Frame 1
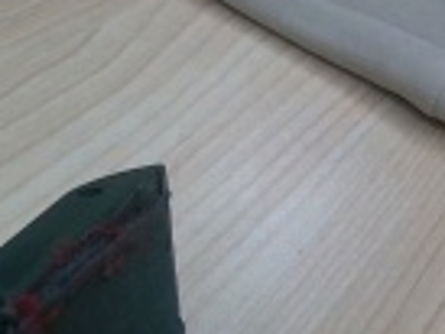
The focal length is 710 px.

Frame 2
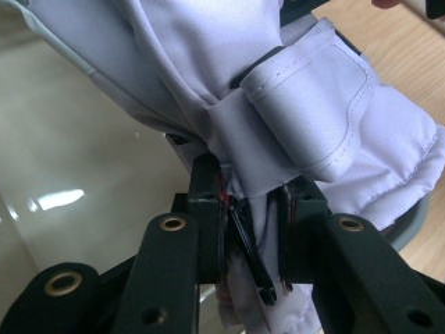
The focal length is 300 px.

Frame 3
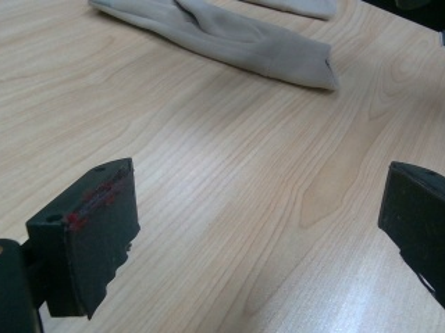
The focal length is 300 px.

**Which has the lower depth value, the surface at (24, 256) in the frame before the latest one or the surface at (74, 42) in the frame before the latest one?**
surface at (74, 42) in the frame before the latest one

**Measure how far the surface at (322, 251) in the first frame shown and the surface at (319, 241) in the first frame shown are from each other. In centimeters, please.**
0.3

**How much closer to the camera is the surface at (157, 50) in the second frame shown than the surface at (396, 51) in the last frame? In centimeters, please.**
24.1

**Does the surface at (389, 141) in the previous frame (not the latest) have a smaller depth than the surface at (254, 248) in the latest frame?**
Yes.

